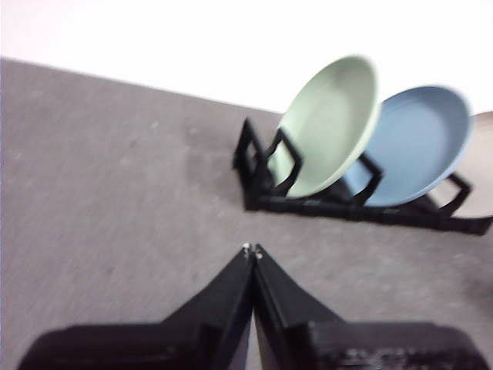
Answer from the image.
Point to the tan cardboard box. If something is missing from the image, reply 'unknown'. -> unknown
